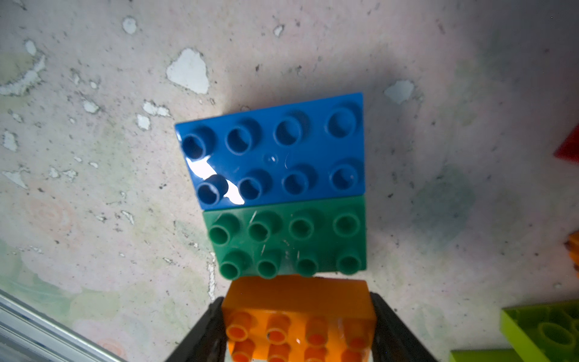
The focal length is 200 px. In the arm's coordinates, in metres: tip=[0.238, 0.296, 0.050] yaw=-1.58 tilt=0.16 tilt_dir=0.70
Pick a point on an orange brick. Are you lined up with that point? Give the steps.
Orange brick: at (297, 293)
Where the gripper would land: (293, 303)
Offset right in the picture ≈ 0.002 m
Offset up in the picture ≈ 0.012 m
Picture right, in the arm's axes = (cos(yaw), sin(yaw)) = (cos(-1.58), sin(-1.58)) = (-0.009, -1.000)
Picture up, in the arm's axes = (-sin(yaw), cos(yaw)) = (1.000, -0.009)
Move = offset right × picture right + offset up × picture up = 0.002 × (-0.009, -1.000) + 0.012 × (1.000, -0.009) = (0.012, -0.002) m
Goal = tip + move = (0.238, 0.296) + (0.012, -0.002) = (0.250, 0.294) m
Length of the move = √(0.012² + (-0.002)²) = 0.012 m
Lined up (within 0.02 m)? 0.012 < 0.02, so yes
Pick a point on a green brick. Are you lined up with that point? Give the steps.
Green brick: at (288, 238)
Where the gripper would land: (293, 303)
Offset right in the picture ≈ -0.001 m
Offset up in the picture ≈ 0.035 m
Picture right, in the arm's axes = (cos(yaw), sin(yaw)) = (cos(-1.58), sin(-1.58)) = (-0.009, -1.000)
Picture up, in the arm's axes = (-sin(yaw), cos(yaw)) = (1.000, -0.009)
Move = offset right × picture right + offset up × picture up = -0.001 × (-0.009, -1.000) + 0.035 × (1.000, -0.009) = (0.035, 0.001) m
Goal = tip + move = (0.238, 0.296) + (0.035, 0.001) = (0.273, 0.297) m
Length of the move = √(0.035² + 0.001²) = 0.035 m
Lined up (within 0.02 m)? 0.035 ≥ 0.02, so no
